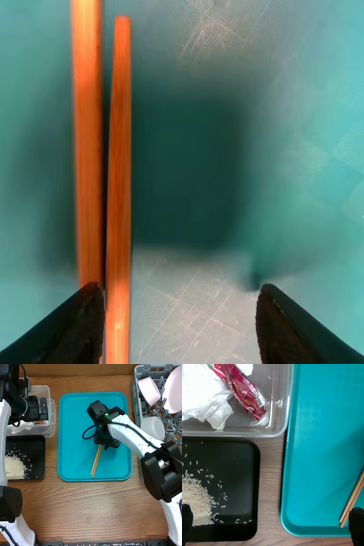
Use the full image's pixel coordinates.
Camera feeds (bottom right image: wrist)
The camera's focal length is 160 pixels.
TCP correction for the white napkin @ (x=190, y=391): left: 0.12 meters and up: 0.05 meters
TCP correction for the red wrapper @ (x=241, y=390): left: 0.05 meters and up: 0.05 meters
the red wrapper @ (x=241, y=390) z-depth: 0.26 meters
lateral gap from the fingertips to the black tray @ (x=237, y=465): left: 0.06 meters
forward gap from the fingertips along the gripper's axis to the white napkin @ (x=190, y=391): 0.19 meters
